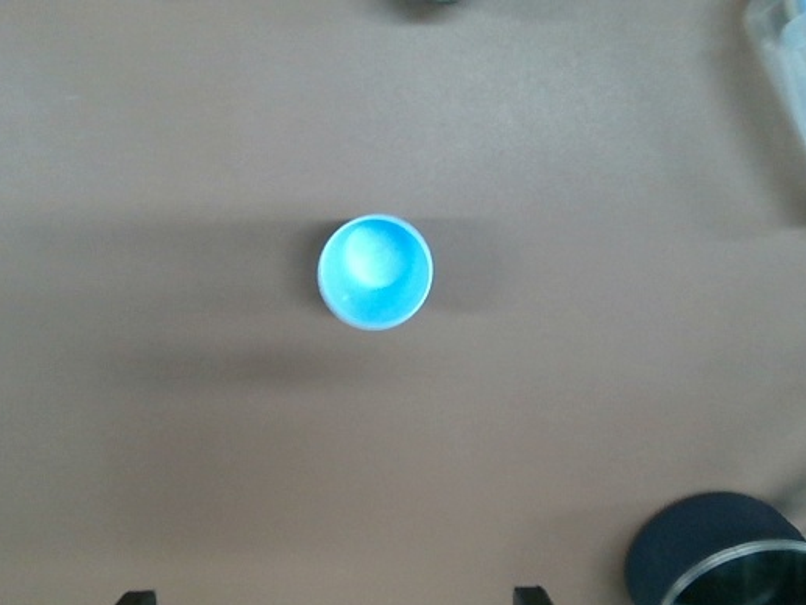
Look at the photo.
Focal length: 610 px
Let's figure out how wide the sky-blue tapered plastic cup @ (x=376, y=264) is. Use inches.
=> ~3.3 in
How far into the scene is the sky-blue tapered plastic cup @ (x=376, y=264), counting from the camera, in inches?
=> ~18.4 in
